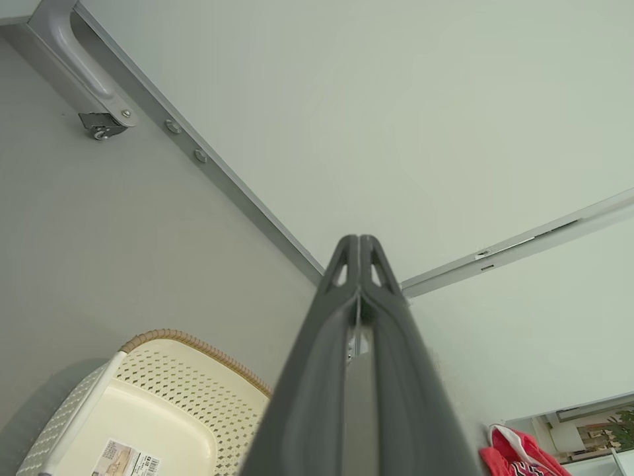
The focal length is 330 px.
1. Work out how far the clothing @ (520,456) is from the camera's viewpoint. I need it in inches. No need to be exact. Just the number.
21
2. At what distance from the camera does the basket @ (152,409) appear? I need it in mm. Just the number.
481
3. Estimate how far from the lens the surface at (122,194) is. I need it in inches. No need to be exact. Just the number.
24
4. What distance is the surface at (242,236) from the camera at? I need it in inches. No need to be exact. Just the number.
32
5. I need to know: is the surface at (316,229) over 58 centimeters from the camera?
Yes.
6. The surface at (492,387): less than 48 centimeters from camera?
No.
